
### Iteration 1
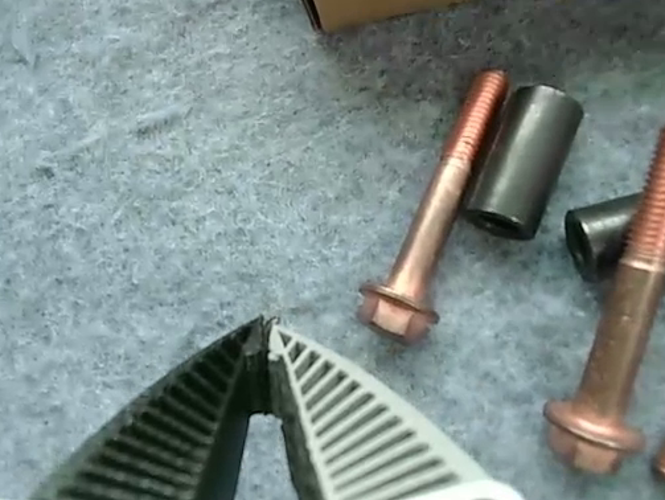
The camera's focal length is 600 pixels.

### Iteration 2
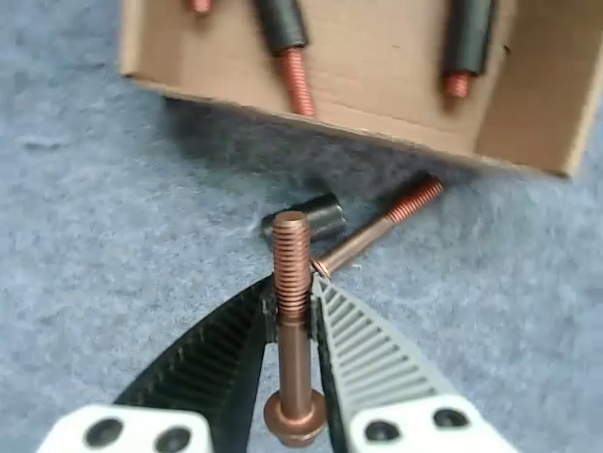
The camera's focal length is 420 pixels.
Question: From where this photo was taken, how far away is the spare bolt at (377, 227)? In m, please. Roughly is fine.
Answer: about 0.19 m

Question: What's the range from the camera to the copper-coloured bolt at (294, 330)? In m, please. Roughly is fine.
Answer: about 0.12 m

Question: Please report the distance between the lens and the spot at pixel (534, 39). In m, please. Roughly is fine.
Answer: about 0.17 m

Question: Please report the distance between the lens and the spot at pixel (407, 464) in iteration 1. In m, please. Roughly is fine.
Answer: about 0.09 m

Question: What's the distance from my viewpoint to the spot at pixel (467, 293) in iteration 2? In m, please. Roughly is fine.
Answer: about 0.21 m

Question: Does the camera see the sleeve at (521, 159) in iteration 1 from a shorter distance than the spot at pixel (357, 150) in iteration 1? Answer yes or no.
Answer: yes

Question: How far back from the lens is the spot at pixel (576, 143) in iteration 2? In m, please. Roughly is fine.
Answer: about 0.14 m

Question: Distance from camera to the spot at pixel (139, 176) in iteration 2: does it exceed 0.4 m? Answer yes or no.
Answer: no

